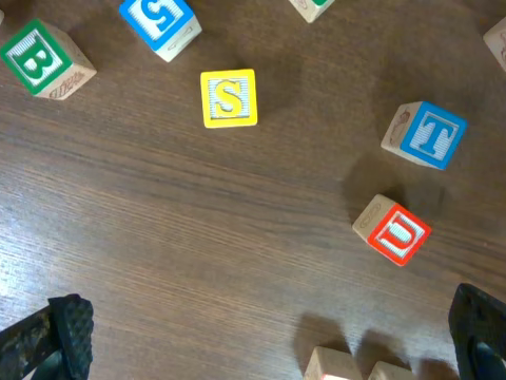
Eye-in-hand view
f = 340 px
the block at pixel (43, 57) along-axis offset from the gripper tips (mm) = 127
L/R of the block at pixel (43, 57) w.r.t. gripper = left
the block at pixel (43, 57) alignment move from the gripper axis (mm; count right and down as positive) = -118, -56
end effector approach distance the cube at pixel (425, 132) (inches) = 4.7
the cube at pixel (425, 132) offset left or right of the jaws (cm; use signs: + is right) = +9.5
